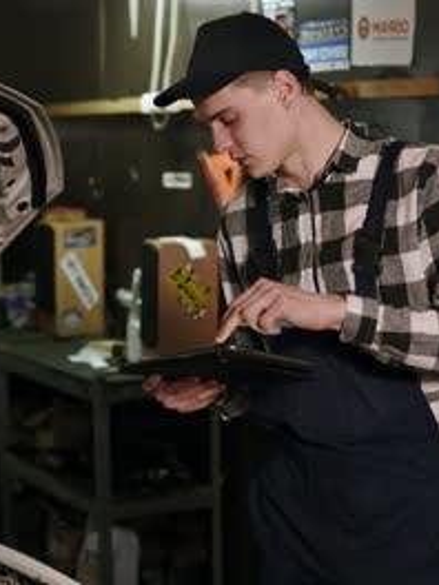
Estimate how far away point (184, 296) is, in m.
3.35
